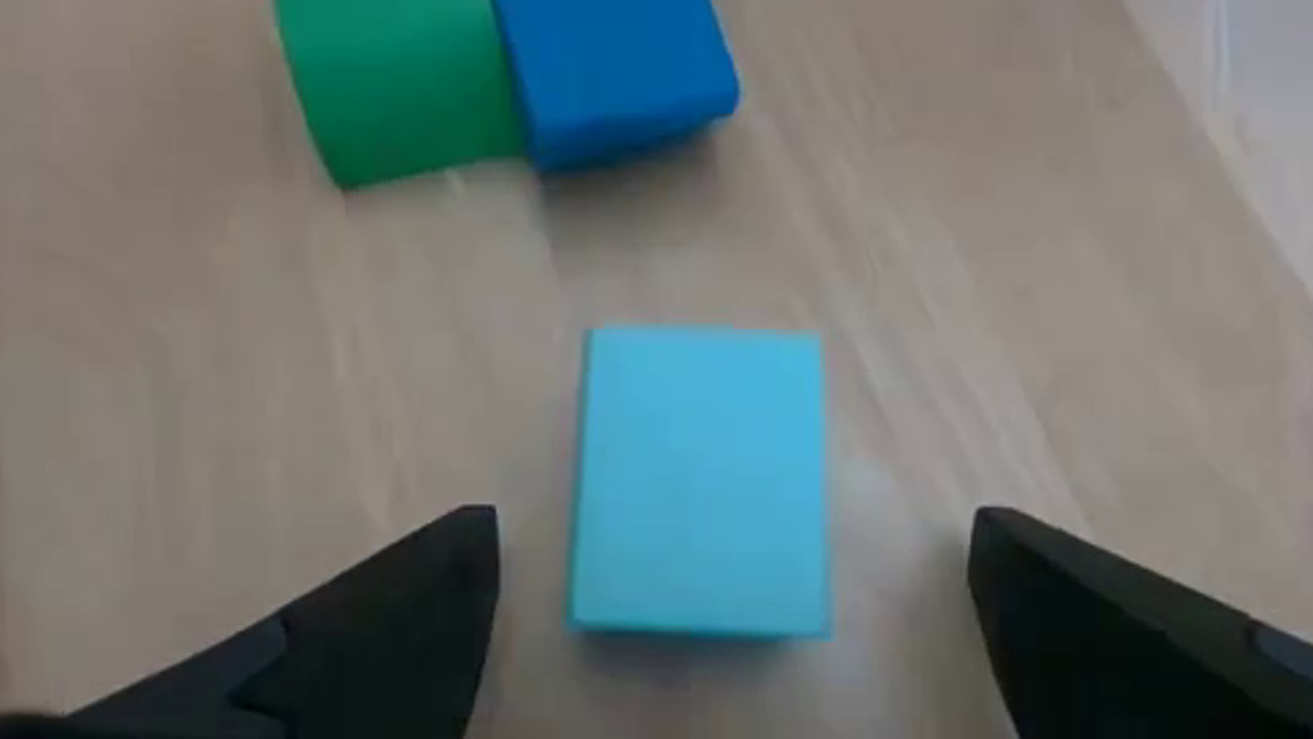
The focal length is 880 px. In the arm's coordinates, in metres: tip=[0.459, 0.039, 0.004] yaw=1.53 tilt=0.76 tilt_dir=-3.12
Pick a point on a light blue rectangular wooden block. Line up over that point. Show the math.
Light blue rectangular wooden block: at (702, 481)
Going straight down, the gripper lands at: (738, 535)
Error right in the image ≈ -0.004 m
Error up in the image ≈ 0.004 m
Image right, in the arm's axes = (cos(yaw), sin(yaw)) = (cos(1.53), sin(1.53)) = (0.041, 0.999)
Image up, in the arm's axes = (-sin(yaw), cos(yaw)) = (-0.999, 0.041)
Move = error right · image right + error up · image up = -0.004 · (0.041, 0.999) + 0.004 · (-0.999, 0.041) = (-0.004, -0.004) m
Goal = tip + move = (0.459, 0.039) + (-0.004, -0.004) = (0.455, 0.035) m
Distance to move = √((-0.004)² + (-0.004)²) = 0.006 m
Lined up to begin with (within 0.02 m)? 0.006 < 0.02, so yes
